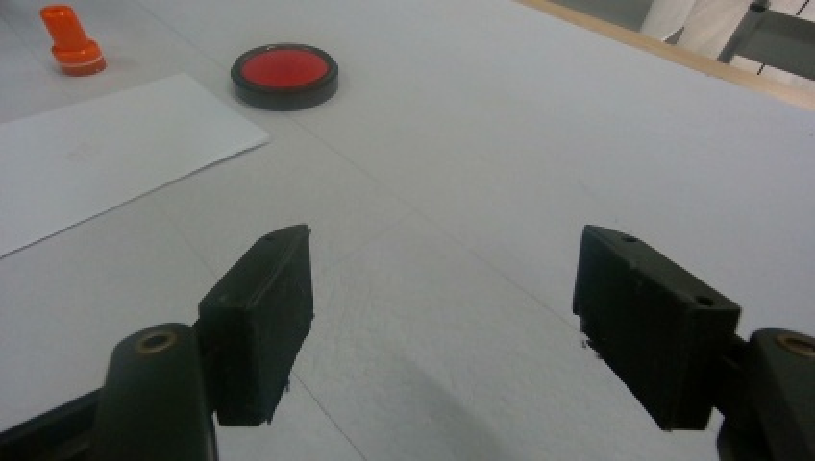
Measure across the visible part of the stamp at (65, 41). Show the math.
Real size ≈ 2.5 cm
Edge pixels: (50, 48), (87, 33)
Size in pixels = sqrt((87 - 50)^2 + (48 - 33)^2) = 40 px
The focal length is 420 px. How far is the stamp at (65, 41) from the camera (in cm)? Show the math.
Distance from the camera = focal length * real size / size in pixels = 420 * 2.5 / 40 = 26.2 cm
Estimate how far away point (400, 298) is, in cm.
17.2
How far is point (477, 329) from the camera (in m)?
0.165
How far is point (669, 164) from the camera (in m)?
0.250
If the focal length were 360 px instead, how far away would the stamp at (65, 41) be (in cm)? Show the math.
Distance from the camera = focal length * real size / size in pixels = 360 * 2.5 / 40 = 22.5 cm
